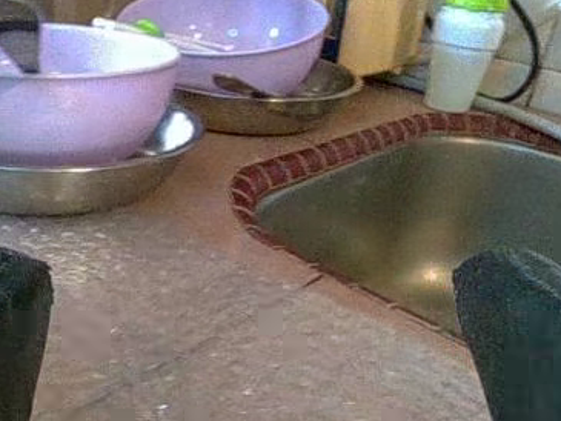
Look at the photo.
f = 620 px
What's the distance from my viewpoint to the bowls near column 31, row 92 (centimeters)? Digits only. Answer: 24.1
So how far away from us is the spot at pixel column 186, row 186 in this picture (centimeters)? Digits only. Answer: 32.9
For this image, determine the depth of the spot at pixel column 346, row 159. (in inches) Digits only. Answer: 17.1
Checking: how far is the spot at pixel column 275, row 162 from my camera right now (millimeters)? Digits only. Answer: 385
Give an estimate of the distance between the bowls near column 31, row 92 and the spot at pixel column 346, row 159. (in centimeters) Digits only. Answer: 24.3
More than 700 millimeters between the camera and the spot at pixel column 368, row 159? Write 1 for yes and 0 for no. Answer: 0
